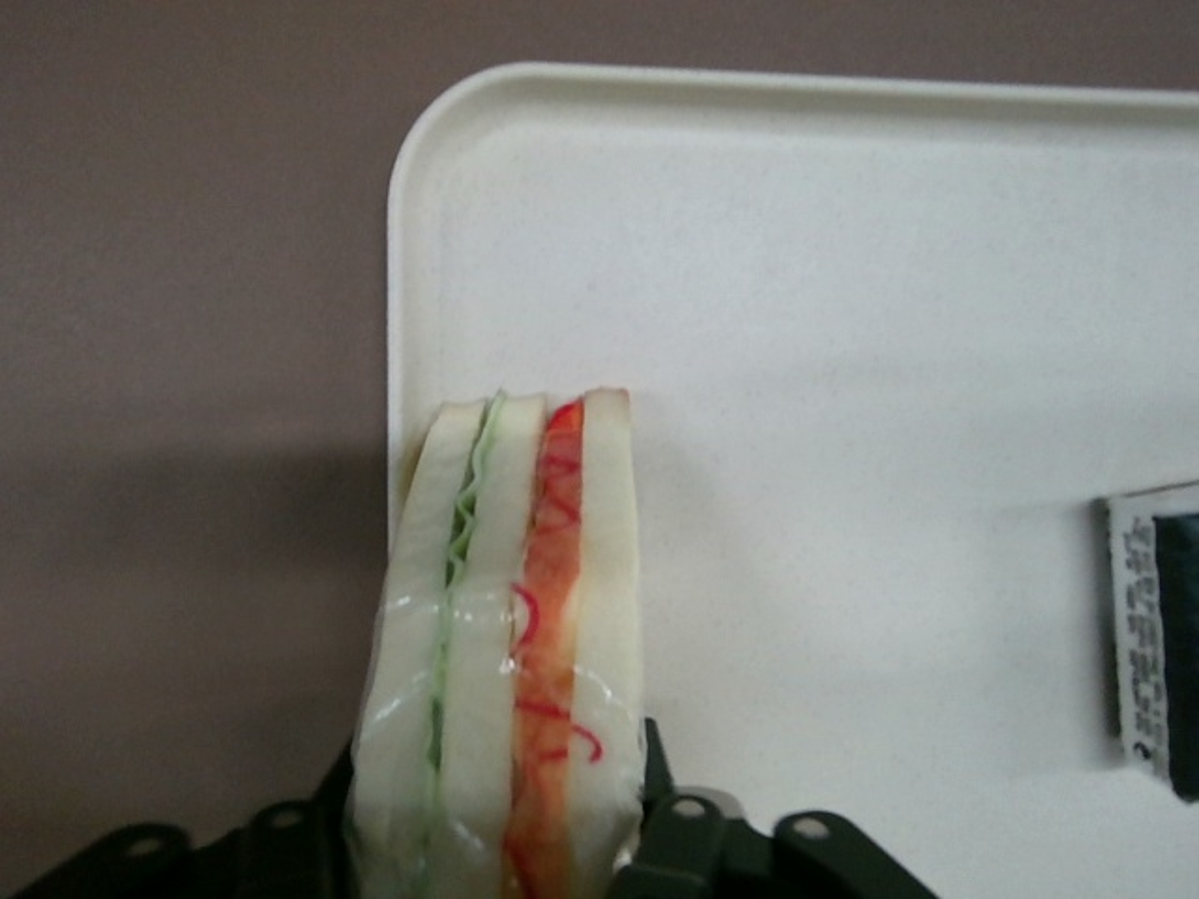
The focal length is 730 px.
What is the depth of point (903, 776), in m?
0.197
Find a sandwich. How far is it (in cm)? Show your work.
Position in the image: (503, 637)
Edges: (377, 644), (641, 644)
Apparent size = 641 - 377 = 264 px
Real size ≈ 4.6 cm
Depth = focal length · real size / apparent size = 730 · 4.6 / 264 = 12.7 cm
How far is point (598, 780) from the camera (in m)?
0.114
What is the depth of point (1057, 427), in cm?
19.5
